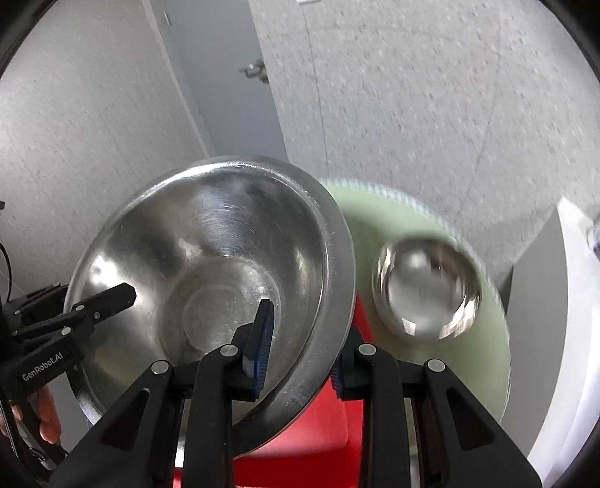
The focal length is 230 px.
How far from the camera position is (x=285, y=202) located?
135 mm

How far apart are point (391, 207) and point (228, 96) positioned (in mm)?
1225

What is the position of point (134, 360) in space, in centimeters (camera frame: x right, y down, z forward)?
(-11.9, 8.0, 12.4)

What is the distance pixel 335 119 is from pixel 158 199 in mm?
829

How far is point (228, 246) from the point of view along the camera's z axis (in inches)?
7.09

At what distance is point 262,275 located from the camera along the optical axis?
172 mm

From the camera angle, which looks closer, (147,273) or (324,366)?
(324,366)

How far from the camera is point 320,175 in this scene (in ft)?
3.609

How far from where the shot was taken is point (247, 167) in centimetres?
14.1

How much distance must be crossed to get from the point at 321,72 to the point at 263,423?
91.8 centimetres

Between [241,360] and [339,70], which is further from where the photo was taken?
[339,70]

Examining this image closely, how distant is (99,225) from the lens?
47.31 inches

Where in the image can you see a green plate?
[450, 338]

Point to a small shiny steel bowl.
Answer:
(427, 288)

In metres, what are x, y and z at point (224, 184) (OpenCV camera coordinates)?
(-0.052, -0.048, 0.155)

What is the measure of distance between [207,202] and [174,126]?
5.412 feet

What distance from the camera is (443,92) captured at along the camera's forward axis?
1.468ft

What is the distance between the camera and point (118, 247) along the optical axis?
0.148 meters

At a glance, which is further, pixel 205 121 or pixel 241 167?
pixel 205 121
